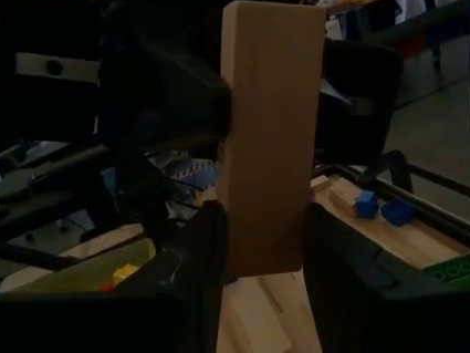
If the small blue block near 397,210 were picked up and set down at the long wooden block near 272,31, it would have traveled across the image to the left.
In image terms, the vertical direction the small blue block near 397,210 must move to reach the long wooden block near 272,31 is up.
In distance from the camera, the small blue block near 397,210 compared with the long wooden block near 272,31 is farther.
